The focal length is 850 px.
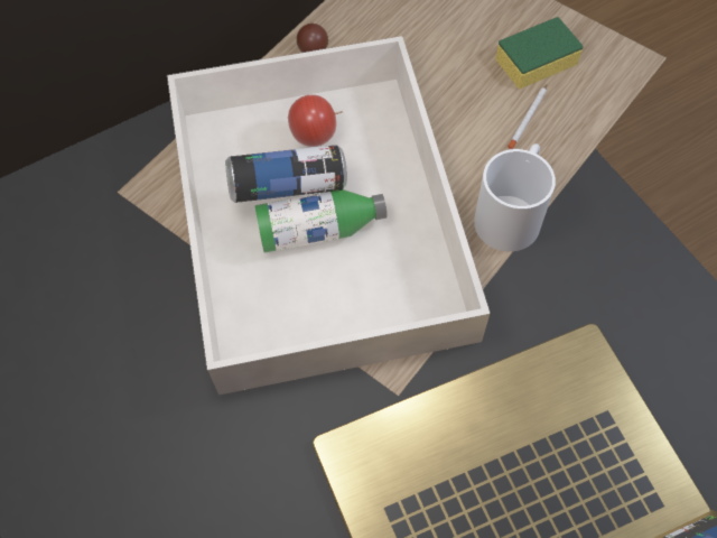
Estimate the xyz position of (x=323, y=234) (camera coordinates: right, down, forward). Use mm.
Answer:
(-41, -40, 990)

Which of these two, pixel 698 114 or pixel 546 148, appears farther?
pixel 698 114

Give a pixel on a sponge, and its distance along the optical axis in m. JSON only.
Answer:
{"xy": [538, 52], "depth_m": 1.122}

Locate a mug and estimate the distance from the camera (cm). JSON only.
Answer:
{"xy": [514, 187], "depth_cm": 103.6}

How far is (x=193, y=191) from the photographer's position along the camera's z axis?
1025mm

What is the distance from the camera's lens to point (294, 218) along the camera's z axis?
0.978m

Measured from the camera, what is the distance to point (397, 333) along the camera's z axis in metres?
0.894

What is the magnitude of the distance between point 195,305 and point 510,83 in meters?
0.513

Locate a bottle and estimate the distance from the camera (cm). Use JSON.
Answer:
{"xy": [316, 219], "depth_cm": 98.0}

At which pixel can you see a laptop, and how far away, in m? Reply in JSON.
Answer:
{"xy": [517, 455], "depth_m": 0.891}

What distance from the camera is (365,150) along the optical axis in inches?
42.93

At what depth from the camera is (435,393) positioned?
0.924m

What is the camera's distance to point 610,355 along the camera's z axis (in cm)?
94.3

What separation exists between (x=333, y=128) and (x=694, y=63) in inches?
59.06

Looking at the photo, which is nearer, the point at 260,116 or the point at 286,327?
the point at 286,327

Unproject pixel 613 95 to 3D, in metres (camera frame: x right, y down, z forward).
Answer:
(0.339, -0.230, 1.132)

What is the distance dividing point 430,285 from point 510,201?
154 mm

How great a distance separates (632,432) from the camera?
2.958ft

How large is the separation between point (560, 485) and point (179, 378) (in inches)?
16.76

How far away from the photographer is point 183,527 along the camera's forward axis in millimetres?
872

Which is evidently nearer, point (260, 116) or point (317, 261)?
point (317, 261)
